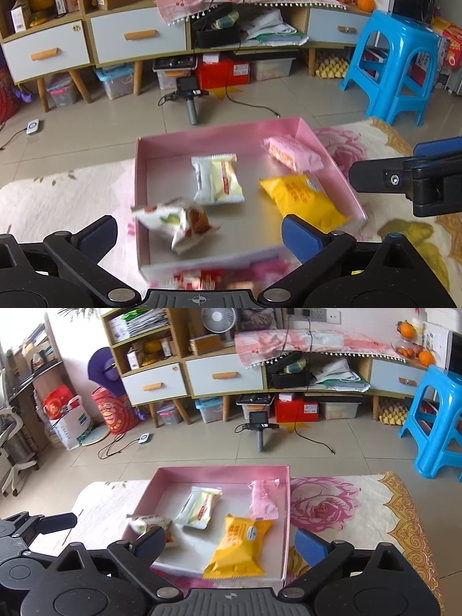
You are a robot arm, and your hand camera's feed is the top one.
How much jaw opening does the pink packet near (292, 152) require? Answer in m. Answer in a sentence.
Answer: The real-world width of the pink packet near (292, 152) is close to 0.037 meters.
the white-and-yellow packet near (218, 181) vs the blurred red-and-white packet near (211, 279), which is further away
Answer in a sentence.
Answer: Measured from the camera, the farther of the white-and-yellow packet near (218, 181) and the blurred red-and-white packet near (211, 279) is the white-and-yellow packet.
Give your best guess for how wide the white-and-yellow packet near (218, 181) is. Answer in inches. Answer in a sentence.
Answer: The white-and-yellow packet near (218, 181) is roughly 2.1 inches across.
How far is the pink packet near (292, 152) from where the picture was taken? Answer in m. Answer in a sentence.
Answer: Measured from the camera, the pink packet near (292, 152) is 0.318 meters away.
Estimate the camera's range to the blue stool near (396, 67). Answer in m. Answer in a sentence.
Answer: From the viewpoint of this photo, the blue stool near (396, 67) is 0.794 meters away.
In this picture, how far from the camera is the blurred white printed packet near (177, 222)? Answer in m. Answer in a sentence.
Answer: From where the picture was taken, the blurred white printed packet near (177, 222) is about 0.252 meters away.
